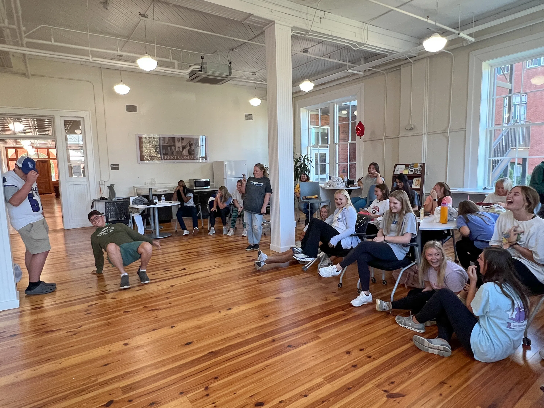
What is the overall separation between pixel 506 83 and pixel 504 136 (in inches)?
37.7

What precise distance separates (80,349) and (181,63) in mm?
6778

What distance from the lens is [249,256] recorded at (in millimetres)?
5133

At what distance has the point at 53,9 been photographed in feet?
17.1

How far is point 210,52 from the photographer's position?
7.39m

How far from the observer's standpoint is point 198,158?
937 cm

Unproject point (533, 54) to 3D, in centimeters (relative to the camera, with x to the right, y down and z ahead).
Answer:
(437, -250, 557)

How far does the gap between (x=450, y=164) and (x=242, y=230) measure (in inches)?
174

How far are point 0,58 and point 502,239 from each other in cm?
859

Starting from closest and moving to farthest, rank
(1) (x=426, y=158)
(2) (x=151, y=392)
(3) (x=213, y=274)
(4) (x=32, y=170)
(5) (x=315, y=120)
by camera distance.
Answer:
(2) (x=151, y=392)
(4) (x=32, y=170)
(3) (x=213, y=274)
(1) (x=426, y=158)
(5) (x=315, y=120)

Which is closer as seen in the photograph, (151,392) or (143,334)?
(151,392)

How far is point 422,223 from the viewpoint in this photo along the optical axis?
140 inches

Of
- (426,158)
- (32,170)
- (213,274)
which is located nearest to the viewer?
(32,170)

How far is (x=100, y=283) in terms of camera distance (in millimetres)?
4086

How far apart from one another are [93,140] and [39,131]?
8.51 ft

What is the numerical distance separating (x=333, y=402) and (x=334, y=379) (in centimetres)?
22

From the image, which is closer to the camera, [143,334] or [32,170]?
[143,334]

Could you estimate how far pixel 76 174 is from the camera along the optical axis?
7934 millimetres

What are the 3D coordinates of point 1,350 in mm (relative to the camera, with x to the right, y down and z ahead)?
(-2133, 1155, 2621)

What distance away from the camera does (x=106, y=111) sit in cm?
807

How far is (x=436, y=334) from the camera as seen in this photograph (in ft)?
8.86

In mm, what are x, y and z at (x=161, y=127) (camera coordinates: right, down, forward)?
(-2922, -2014, 8812)
